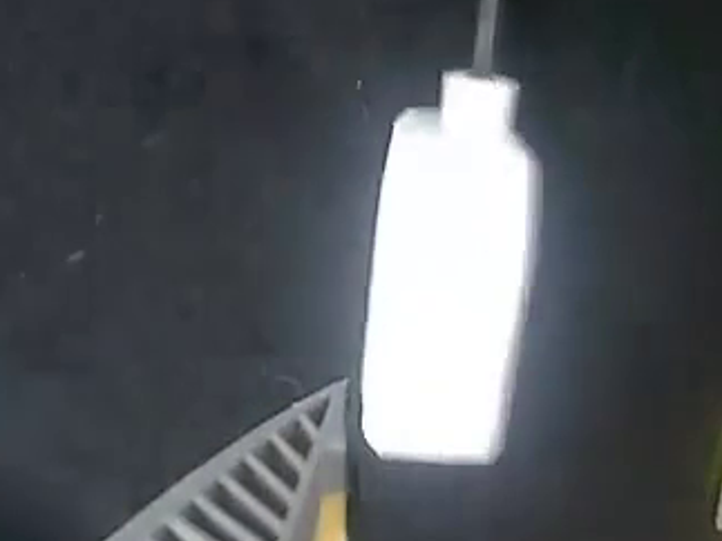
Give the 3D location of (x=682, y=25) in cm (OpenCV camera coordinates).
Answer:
(4.9, -3.8, 15.2)

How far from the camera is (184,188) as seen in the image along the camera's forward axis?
0.168 m

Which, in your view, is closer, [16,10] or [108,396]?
[16,10]

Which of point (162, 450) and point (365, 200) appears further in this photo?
point (162, 450)

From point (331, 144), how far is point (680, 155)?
56mm

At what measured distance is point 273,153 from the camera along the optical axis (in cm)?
16.5

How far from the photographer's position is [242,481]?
0.112 metres

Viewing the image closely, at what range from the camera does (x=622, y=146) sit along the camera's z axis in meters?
0.161

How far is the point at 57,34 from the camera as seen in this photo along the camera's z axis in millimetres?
160

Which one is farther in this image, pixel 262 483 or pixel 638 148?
pixel 638 148

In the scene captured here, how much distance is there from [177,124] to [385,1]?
3.8cm

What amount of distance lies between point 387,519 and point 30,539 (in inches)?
2.60

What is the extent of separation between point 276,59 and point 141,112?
0.075 feet

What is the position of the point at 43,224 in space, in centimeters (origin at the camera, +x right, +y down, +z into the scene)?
(-5.1, -0.7, 17.2)

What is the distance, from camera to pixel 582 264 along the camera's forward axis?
6.66 inches

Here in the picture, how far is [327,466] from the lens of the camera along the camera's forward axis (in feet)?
0.381

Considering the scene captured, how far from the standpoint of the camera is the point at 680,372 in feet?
0.577
